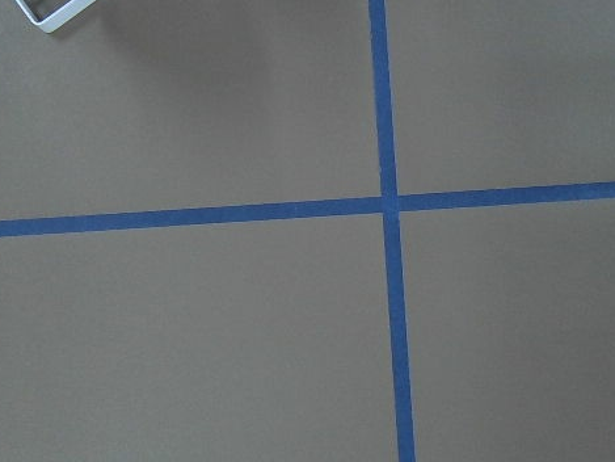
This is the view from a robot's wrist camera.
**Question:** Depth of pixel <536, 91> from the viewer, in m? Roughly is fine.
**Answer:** 0.37 meters.

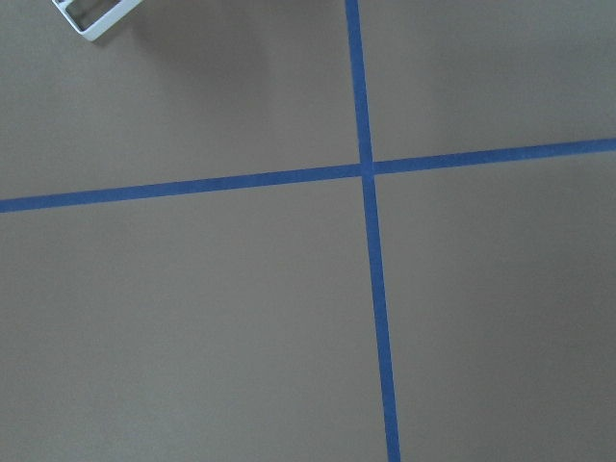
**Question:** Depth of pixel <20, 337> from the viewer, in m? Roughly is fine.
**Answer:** 0.36 meters.

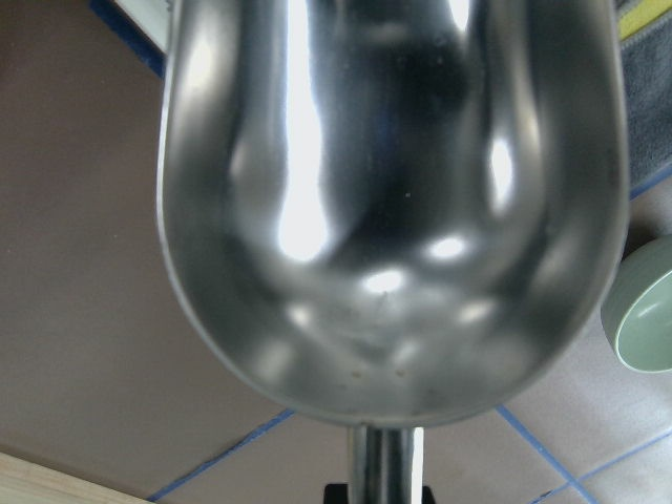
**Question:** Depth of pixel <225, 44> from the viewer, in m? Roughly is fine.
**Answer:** 0.13 meters.

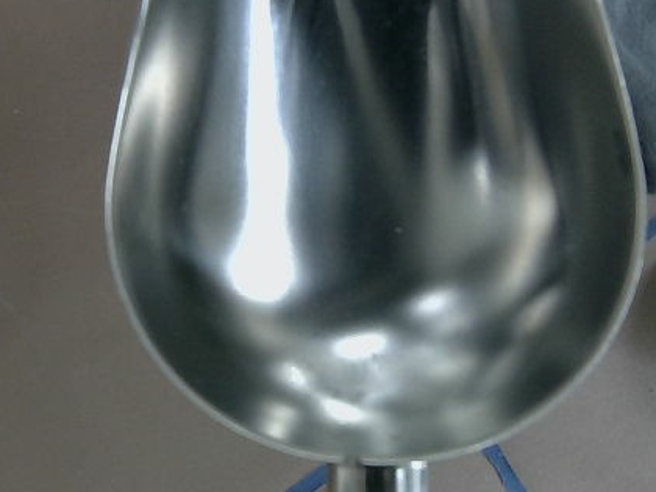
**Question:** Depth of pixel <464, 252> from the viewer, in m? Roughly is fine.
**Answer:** 0.16 meters.

